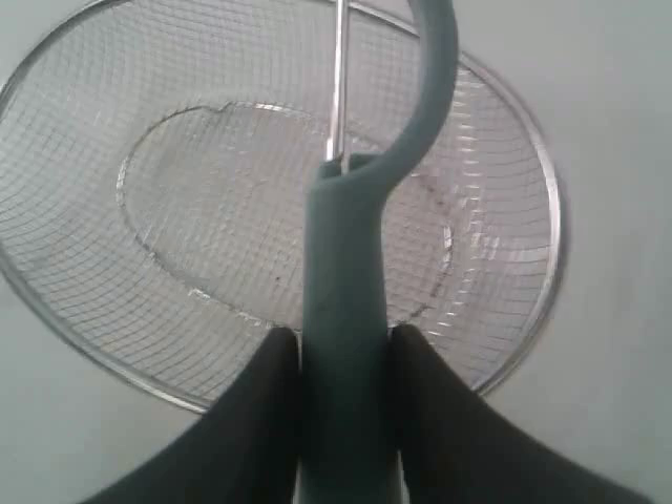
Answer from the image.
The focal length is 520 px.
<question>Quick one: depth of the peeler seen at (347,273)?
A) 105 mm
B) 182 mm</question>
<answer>A</answer>
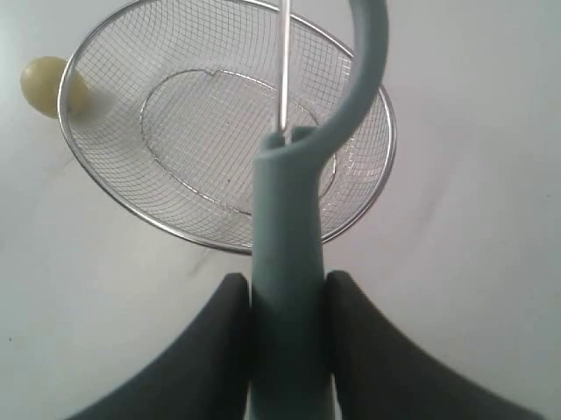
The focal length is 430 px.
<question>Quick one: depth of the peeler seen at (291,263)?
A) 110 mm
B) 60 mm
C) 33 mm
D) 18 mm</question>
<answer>A</answer>
